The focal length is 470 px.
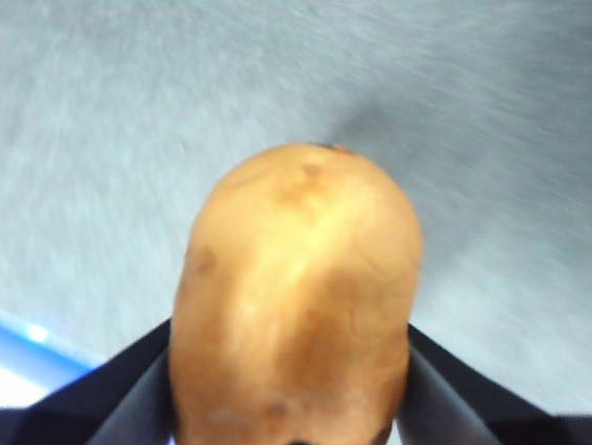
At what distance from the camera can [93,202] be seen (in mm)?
200

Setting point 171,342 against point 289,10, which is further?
point 289,10

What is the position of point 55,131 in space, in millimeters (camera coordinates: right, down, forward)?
(-100, -38, 196)

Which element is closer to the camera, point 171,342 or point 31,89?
point 171,342

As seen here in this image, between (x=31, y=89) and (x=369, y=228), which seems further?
(x=31, y=89)

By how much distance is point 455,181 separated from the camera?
18.3cm

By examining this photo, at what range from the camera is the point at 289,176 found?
9.4 centimetres

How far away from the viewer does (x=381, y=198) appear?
9.5cm

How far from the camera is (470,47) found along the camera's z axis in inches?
6.84

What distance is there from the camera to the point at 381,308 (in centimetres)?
9.0

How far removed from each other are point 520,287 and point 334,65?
0.114 m

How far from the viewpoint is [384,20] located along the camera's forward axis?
0.575 feet

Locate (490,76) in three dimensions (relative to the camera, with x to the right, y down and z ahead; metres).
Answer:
(0.071, -0.054, 0.175)

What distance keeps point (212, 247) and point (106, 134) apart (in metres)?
0.127

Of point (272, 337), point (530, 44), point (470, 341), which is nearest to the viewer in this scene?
point (272, 337)

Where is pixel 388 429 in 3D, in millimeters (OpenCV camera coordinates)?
(20, 45, 100)

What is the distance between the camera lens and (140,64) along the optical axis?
188mm

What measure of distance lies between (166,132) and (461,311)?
0.140 metres

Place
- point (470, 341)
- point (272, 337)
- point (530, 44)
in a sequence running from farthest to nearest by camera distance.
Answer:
point (470, 341) > point (530, 44) > point (272, 337)

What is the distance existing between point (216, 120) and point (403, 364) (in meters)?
0.126

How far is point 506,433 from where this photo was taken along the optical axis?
0.074 m

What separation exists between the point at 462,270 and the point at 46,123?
18.1 cm

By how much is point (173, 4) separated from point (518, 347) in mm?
193
